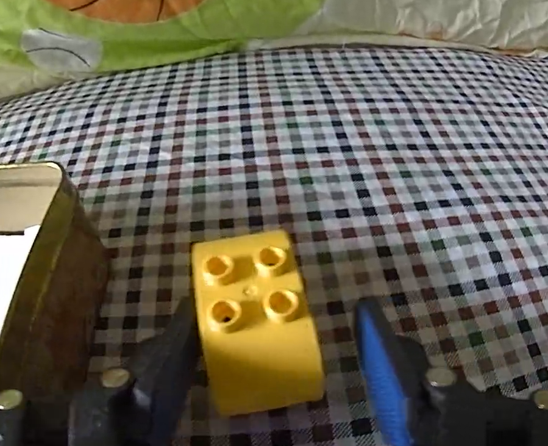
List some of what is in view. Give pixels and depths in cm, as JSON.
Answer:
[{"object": "yellow block", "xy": [254, 332], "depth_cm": 9.8}, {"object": "checked cloth", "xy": [411, 172], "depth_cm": 19.5}, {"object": "tin box", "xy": [63, 257], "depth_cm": 11.5}]

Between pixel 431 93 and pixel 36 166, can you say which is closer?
pixel 36 166

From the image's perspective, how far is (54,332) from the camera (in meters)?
0.10

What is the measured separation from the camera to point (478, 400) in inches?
2.66

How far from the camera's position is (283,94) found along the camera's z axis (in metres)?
0.24

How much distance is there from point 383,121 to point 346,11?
10.9cm

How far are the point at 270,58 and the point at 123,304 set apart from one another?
0.741ft

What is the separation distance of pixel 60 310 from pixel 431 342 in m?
0.14

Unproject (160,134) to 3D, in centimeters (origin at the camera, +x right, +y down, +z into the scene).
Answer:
(-7.1, -5.5, 22.0)

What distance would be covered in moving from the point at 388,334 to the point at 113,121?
0.22m

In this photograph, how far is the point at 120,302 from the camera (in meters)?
0.15

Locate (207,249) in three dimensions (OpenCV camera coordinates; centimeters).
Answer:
(-2.1, 0.8, 11.6)

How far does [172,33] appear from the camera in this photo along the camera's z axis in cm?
24.8

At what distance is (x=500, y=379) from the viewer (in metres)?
0.12

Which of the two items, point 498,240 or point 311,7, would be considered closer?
point 498,240

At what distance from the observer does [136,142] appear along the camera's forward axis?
0.706ft

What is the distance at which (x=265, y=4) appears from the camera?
241mm

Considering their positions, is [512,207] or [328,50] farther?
[328,50]
